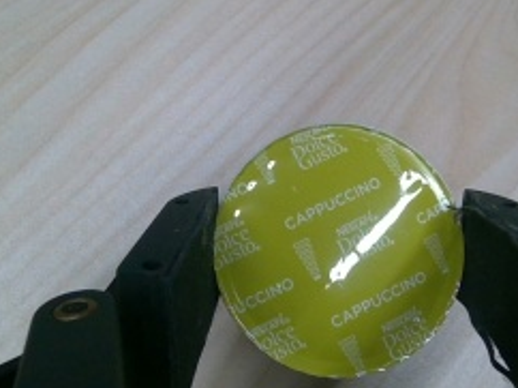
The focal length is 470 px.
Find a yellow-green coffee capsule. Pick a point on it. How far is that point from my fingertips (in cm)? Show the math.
Where the fingertips would meet: pixel (341, 232), depth ≈ 11.4 cm
Yellow-green coffee capsule: pixel (337, 241), depth ≈ 8.4 cm
Ahead = object depth − fingertip depth = 8.4 − 11.4 = -3.0 cm
Right of the fingertips ≈ -0.3 cm
Down from the fingertips ≈ 0.0 cm
Total distance = √(ahead² + right² + down²) = √((-3.0)² + (-0.3)² + 0.0²) = 3.0 cm
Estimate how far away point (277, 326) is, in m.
0.082
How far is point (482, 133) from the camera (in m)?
0.160
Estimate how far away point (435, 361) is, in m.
0.132
